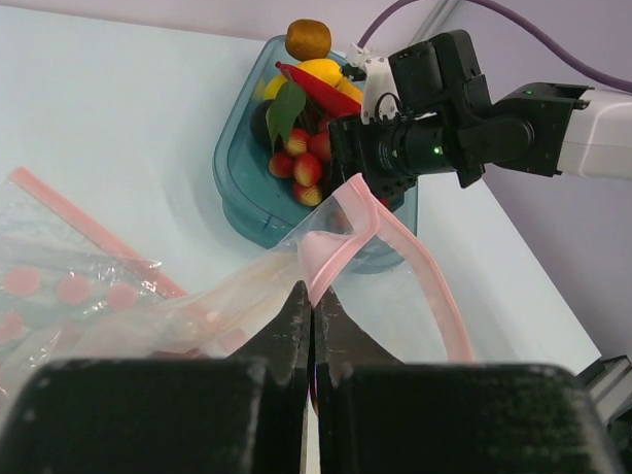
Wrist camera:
Input: Range to the yellow fruit at column 319, row 70?
Output: 539 millimetres.
Input: depth from camera for point column 63, row 272
Output: 354 millimetres.
Input: How much extra distance from the camera does point column 300, row 64 have compared with point column 450, row 104?
Output: 213 millimetres.
Input: How far away does point column 211, row 104 sit from the point where this was shot?
Output: 551 millimetres.
Input: Along the viewing direction, how far away is point column 499, row 27?
Output: 733 millimetres.
Input: Does point column 608, row 110 appear deeper in the image than point column 430, row 202?
Output: No.
Input: dist point column 499, row 27 to the yellow fruit at column 319, row 70?
Output: 418 millimetres.
Input: What's the length of the vector from point column 211, row 104 to point column 608, row 110?
Output: 455 millimetres.
